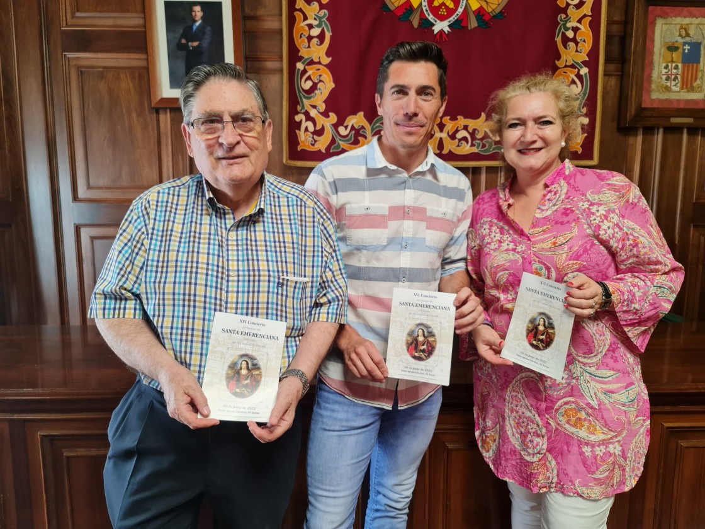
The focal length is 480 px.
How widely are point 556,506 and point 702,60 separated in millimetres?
2563

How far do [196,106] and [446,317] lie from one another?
76cm

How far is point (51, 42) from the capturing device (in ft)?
8.54

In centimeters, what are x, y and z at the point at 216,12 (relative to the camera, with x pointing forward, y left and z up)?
(249, 70, 130)

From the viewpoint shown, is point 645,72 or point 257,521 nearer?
point 257,521

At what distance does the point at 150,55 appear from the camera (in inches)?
99.9

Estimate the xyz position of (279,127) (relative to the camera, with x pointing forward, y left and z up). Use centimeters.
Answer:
(270, 41, 76)

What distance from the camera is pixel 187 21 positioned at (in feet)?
8.23

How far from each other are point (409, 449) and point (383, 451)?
9cm

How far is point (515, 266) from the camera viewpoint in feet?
4.09

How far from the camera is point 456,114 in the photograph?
2594 mm

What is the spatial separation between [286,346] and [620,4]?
8.86 feet

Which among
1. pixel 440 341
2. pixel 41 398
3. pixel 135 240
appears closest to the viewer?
pixel 135 240

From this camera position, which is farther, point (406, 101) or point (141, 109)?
point (141, 109)

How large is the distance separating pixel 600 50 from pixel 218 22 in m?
1.99

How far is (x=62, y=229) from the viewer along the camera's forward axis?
279 centimetres

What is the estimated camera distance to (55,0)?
8.39ft

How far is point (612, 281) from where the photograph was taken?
1204mm

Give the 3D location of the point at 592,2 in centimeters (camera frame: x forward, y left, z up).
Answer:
(247, -123, 134)

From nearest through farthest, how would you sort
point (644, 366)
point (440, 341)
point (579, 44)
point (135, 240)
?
point (135, 240) < point (440, 341) < point (644, 366) < point (579, 44)

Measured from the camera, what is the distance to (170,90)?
2.60 m

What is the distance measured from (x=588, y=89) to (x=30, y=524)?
3019mm

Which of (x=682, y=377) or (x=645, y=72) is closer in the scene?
(x=682, y=377)
